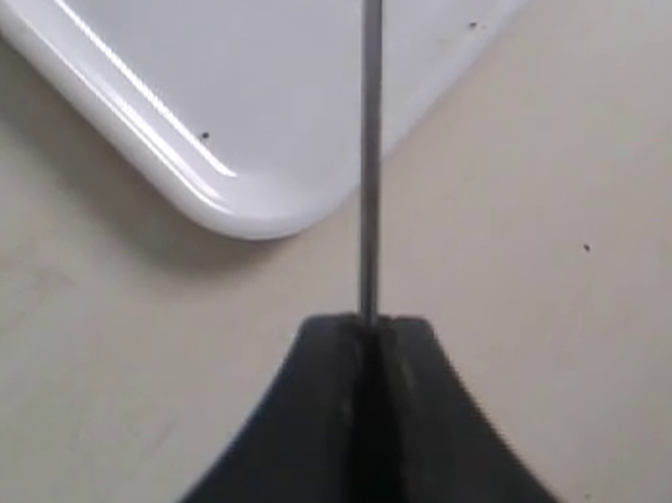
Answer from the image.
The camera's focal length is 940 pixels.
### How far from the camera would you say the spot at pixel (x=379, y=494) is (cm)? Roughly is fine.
10

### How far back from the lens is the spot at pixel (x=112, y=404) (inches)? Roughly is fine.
10

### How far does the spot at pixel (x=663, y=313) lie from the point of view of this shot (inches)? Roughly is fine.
12

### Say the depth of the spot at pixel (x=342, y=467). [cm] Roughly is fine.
8

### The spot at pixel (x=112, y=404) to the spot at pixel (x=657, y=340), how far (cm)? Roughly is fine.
17

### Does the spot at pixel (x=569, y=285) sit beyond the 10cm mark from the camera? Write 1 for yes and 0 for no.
1

